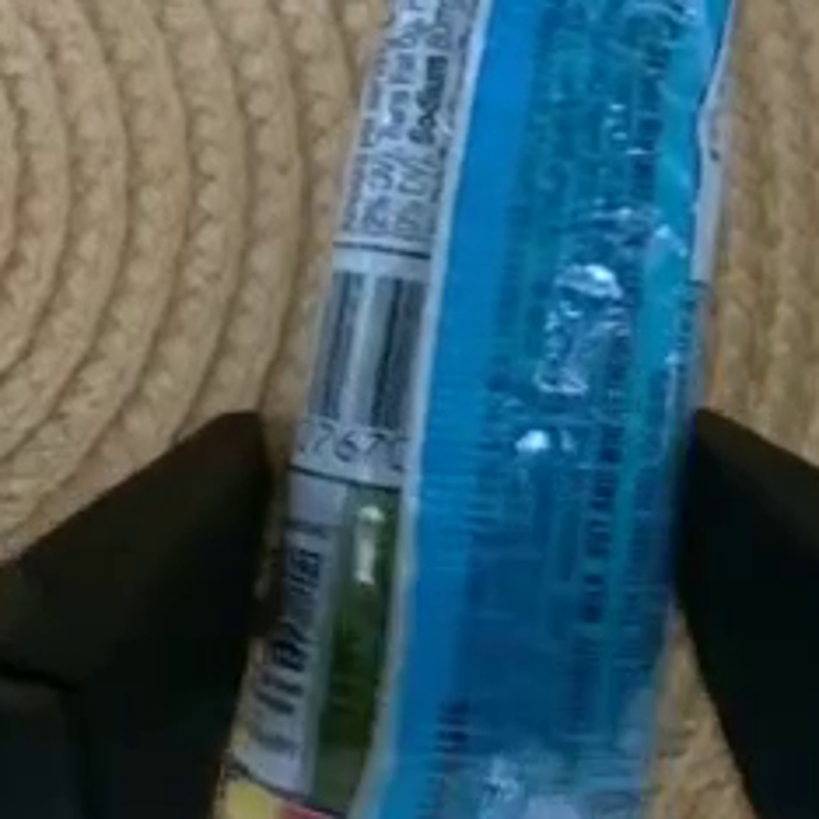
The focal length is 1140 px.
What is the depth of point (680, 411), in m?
0.092
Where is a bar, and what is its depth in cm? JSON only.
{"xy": [589, 50], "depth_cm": 9.0}
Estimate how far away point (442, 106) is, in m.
0.090
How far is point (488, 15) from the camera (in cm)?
9.0
